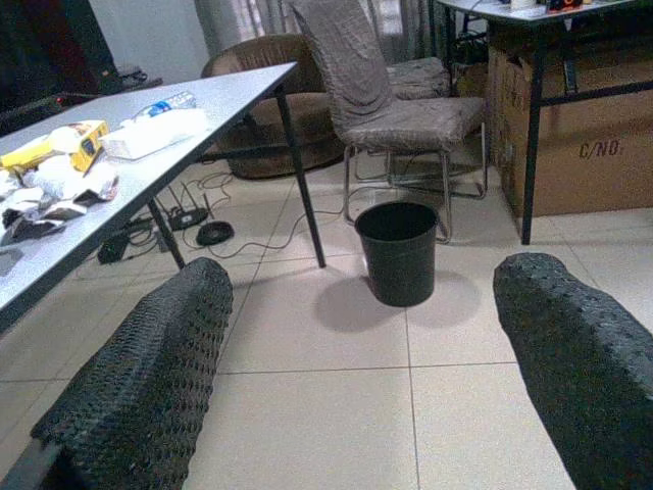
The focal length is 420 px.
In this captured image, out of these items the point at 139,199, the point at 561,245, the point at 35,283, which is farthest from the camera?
the point at 561,245

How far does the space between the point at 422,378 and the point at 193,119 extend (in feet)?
2.51

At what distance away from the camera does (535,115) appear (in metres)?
1.13

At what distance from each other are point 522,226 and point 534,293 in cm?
135.1

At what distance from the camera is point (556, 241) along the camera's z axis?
51.94 inches

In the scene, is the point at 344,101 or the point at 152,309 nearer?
the point at 152,309

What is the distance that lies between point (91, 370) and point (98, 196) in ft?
1.75

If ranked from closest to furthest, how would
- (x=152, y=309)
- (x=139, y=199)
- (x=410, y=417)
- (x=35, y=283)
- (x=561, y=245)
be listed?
1. (x=152, y=309)
2. (x=35, y=283)
3. (x=139, y=199)
4. (x=410, y=417)
5. (x=561, y=245)

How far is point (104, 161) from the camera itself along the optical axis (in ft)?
2.19

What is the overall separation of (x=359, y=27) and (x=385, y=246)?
910mm

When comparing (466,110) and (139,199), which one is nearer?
(139,199)

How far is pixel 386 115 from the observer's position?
1.46 m

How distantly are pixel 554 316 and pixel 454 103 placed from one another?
1.49 m

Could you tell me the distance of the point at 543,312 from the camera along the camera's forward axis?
7.8 cm

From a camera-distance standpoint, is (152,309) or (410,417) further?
(410,417)

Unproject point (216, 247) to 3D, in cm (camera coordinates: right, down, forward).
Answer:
(-46.0, 1.3, 169.6)

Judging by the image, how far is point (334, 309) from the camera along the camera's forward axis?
1258 millimetres

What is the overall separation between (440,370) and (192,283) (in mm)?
1019

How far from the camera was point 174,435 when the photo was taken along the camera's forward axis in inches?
2.65

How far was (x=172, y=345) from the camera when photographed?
6.8 centimetres

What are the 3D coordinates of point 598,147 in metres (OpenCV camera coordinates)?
(0.836, -0.302, 1.286)

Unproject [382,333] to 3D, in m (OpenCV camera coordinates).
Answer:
(0.143, 0.244, 1.143)

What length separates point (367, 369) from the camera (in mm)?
1057
